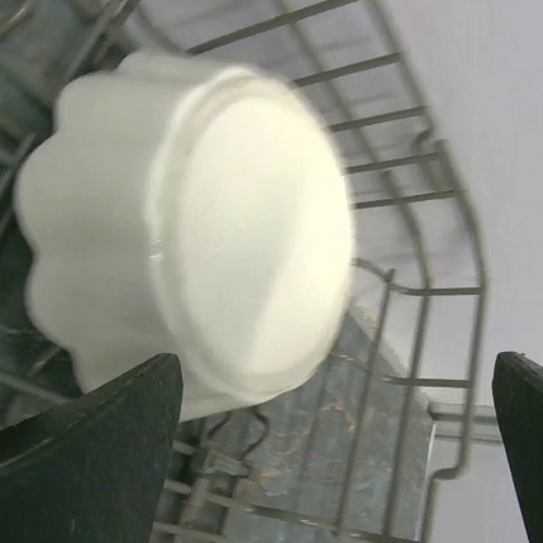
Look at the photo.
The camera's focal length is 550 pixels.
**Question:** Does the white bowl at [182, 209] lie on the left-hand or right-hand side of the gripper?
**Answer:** left

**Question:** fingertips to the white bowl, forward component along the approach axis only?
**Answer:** approx. 29 mm

